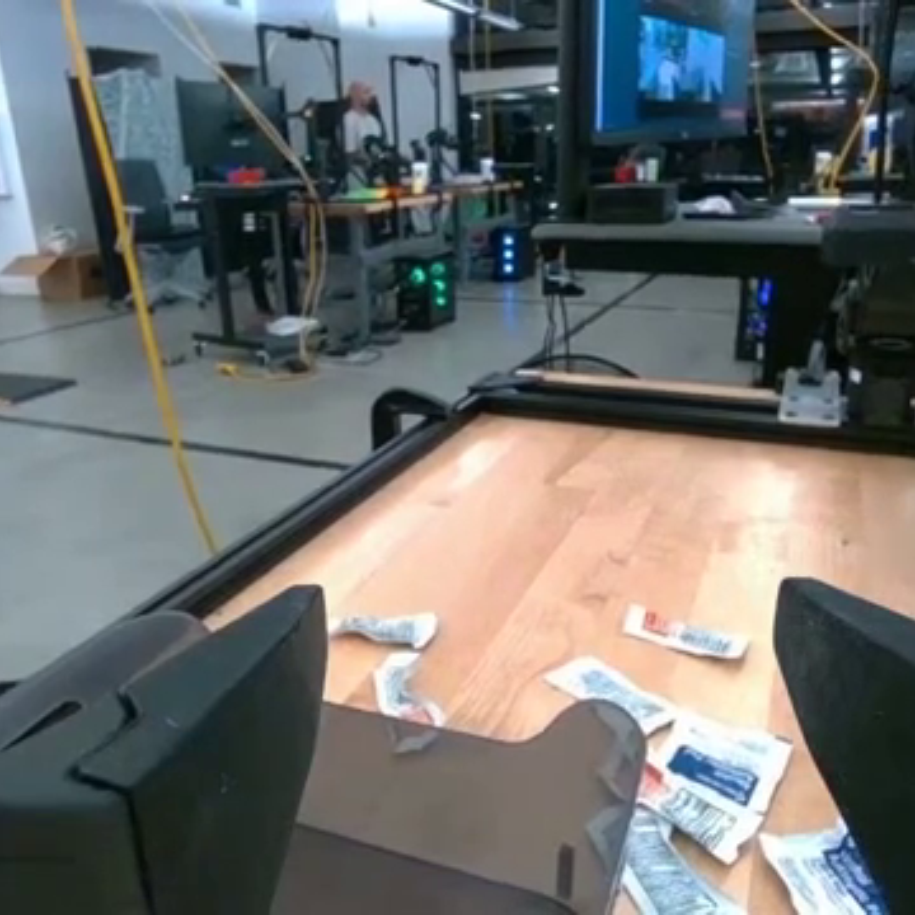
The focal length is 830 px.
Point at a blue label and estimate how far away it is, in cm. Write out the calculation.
Pixel: (720, 776)
Endpoints: (675, 755), (753, 791)
Size in pixels = √((753 - 675)² + (791 - 755)²) = 86 px
Real size ≈ 3.3 cm
Distance = focal length × real size / size in pixels = 830 × 3.3 / 86 = 31.8 cm
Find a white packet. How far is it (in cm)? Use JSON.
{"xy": [583, 677], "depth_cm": 40.1}
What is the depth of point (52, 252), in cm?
547.9
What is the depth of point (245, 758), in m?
0.079
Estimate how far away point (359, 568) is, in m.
0.514
